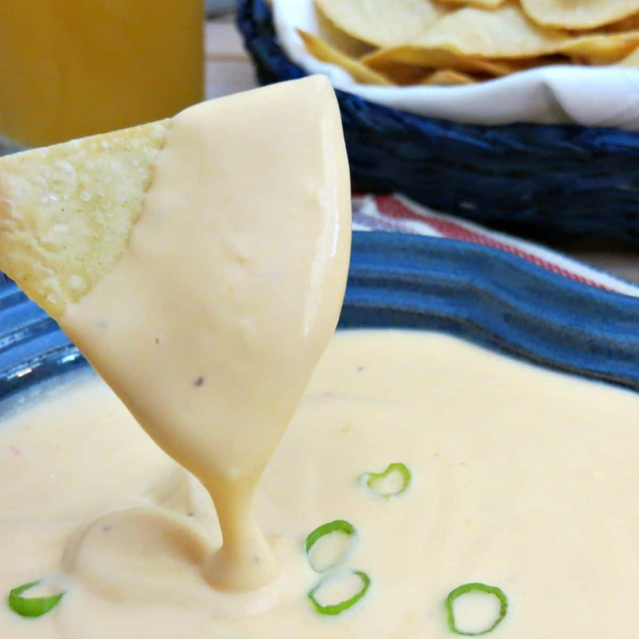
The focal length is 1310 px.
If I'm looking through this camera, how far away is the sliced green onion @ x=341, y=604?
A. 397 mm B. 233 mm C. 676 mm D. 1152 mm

B

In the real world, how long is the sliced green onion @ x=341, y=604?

11 mm

